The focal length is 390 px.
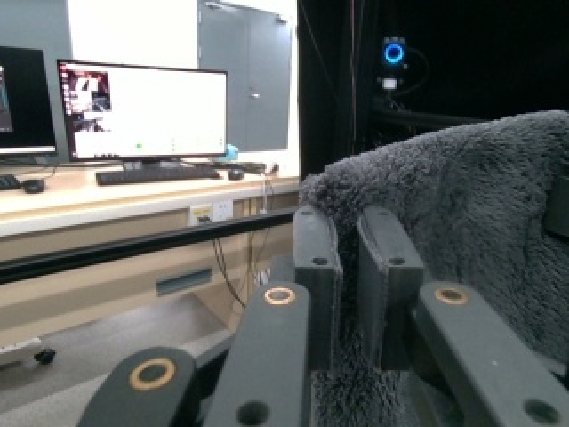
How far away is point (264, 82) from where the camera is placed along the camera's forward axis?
4907 mm

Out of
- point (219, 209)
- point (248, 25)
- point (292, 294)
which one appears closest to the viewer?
point (292, 294)

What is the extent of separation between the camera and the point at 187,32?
3953mm

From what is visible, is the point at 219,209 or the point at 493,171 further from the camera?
the point at 219,209

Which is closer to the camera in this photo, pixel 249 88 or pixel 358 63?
pixel 358 63

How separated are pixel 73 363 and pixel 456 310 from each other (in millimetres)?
1818

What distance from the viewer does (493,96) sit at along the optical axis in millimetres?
1036

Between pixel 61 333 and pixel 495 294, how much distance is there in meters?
1.959

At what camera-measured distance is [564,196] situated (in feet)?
0.493

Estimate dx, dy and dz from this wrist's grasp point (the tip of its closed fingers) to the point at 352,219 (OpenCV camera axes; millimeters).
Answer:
(5, -6, -4)

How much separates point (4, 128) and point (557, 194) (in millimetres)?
1626

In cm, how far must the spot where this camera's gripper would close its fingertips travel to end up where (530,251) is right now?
10.1

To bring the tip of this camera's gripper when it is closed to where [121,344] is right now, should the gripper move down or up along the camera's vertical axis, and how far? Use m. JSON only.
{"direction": "down", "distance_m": 0.554}

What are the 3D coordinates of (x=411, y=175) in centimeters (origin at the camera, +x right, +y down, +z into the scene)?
(4.3, -1.3, 12.8)

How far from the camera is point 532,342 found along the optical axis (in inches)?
6.27

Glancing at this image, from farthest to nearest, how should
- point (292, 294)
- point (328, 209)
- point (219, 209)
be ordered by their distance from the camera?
1. point (219, 209)
2. point (328, 209)
3. point (292, 294)

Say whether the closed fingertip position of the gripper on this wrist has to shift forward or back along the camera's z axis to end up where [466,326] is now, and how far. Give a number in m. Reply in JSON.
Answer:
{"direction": "back", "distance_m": 0.051}

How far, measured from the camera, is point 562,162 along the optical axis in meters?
0.152

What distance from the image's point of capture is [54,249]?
114.7 cm

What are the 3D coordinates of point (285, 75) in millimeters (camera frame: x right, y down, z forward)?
(16, -1800, 5039)

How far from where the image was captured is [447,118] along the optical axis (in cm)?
108.3

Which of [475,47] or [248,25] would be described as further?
[248,25]

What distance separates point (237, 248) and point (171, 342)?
1.792 feet

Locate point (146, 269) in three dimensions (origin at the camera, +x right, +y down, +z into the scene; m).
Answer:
(-0.480, 0.195, 1.367)

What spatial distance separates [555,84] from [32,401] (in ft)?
6.172

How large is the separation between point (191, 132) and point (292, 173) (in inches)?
17.99

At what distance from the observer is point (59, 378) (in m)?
1.481
